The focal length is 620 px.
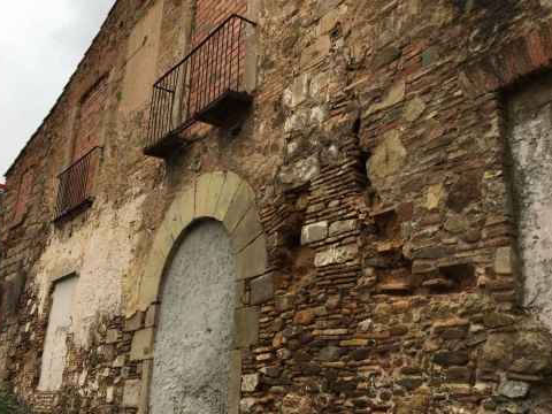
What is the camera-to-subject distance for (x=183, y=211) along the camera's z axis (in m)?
5.78

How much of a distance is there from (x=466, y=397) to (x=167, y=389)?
3177 mm

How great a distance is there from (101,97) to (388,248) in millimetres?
6490

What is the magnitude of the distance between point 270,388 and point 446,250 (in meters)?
1.65

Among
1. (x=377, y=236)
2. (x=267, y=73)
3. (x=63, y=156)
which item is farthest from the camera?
(x=63, y=156)

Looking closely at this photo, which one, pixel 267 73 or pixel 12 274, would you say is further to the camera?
pixel 12 274

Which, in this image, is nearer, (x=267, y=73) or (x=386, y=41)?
(x=386, y=41)

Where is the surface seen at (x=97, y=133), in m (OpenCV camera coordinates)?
(-2.51, -1.03, 8.66)

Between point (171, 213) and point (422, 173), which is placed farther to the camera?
point (171, 213)

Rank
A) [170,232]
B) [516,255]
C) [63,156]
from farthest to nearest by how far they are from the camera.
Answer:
[63,156] → [170,232] → [516,255]

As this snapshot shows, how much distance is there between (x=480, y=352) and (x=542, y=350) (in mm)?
283

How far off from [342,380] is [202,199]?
7.96ft

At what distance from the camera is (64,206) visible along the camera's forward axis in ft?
28.7

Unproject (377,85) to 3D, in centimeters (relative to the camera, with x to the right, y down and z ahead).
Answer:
(63, -76, 388)

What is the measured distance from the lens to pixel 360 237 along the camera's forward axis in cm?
373

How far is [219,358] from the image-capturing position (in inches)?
193

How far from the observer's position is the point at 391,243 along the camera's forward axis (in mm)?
3530

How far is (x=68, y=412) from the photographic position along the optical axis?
6.92 metres

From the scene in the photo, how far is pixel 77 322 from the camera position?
24.1ft

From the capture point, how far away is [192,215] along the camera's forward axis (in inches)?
220

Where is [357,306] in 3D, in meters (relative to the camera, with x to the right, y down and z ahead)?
(0.47, 0.58, 3.62)

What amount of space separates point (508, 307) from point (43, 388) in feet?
22.1

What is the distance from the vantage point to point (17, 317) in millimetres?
9482
